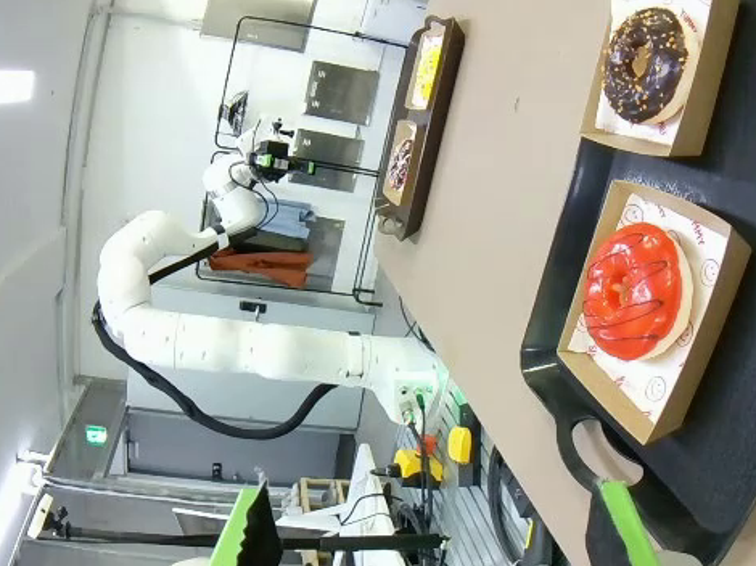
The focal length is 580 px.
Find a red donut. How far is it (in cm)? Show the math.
Location: (629, 291)
Opposite edges: (626, 361), (649, 224)
Span in the image = √((649 - 626)² + (361 - 224)²) = 139 px
Real span ≈ 9.0 cm
Distance from the camera = focal length × real span / span in the image = 580 × 9.0 / 139 = 37.6 cm
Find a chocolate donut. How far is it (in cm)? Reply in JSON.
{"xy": [653, 53], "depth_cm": 35.7}
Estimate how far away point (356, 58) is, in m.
4.14
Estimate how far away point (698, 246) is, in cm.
32.2
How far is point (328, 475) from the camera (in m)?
5.17
